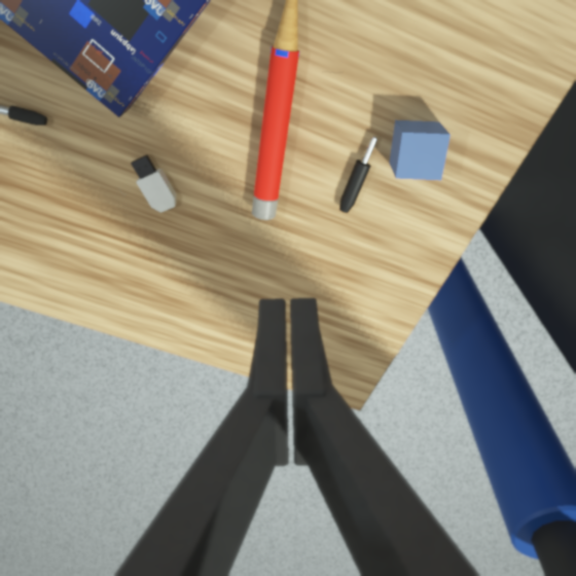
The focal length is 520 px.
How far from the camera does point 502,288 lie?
4.793 feet

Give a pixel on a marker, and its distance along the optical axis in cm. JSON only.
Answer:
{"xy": [277, 114], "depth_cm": 31.2}

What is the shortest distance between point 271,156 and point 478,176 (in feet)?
0.456

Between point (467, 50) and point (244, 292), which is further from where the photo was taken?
point (244, 292)

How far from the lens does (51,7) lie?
0.279m

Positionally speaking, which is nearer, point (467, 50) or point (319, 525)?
point (467, 50)

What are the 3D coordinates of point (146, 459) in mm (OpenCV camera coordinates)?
(-507, 614, 1875)

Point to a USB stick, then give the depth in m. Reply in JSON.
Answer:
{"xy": [154, 184], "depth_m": 0.347}

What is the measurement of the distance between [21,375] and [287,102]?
165.8 centimetres

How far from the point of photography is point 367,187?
35.3 centimetres

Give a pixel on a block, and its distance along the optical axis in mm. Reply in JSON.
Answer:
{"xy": [419, 149], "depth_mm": 310}

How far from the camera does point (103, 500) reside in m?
2.006

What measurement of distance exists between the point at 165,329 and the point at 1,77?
206mm

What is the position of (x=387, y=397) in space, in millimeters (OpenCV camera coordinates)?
(321, 354, 1689)

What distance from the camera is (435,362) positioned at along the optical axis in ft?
5.275

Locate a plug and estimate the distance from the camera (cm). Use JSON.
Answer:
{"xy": [357, 179], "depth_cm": 33.9}

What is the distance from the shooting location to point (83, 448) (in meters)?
1.853

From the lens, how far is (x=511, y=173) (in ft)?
1.133

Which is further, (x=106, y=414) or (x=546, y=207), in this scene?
(x=106, y=414)

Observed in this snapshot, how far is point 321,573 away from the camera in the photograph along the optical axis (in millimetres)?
2240

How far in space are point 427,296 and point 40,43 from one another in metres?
0.302
